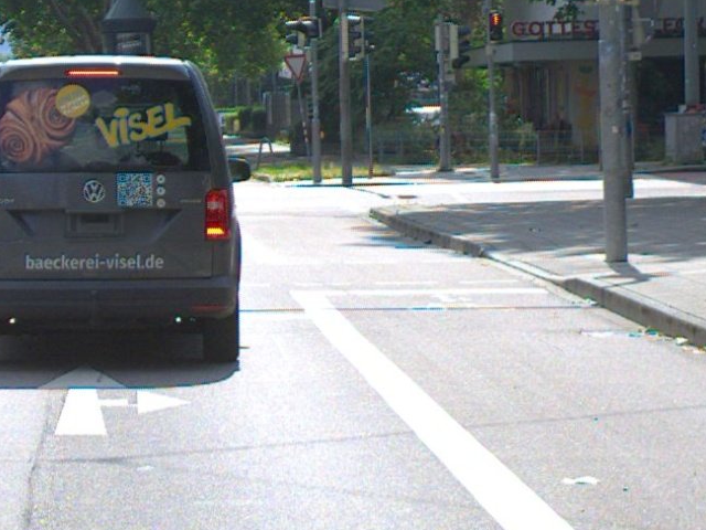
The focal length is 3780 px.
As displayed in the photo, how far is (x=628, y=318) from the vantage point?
27.5 meters

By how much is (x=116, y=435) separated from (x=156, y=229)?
439 cm

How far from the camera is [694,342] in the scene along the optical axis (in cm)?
2474

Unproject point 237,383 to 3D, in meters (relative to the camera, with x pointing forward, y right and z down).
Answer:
(21.21, -0.65, 0.66)

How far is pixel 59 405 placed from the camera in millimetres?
19463

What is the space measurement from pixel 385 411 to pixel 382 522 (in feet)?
16.7

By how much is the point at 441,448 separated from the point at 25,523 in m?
3.61

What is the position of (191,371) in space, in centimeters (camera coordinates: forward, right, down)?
(2213, -95, 62)

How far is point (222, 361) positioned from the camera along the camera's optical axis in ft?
75.7

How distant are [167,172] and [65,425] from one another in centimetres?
394

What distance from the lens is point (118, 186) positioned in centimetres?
2194

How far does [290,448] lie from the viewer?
56.3ft

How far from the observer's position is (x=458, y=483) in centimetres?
1559

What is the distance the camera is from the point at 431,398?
784 inches

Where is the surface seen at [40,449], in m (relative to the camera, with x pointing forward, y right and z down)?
(17.05, -1.41, 0.83)

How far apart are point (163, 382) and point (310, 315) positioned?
680 centimetres

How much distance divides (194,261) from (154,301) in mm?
338

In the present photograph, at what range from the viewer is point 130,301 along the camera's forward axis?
71.8 ft
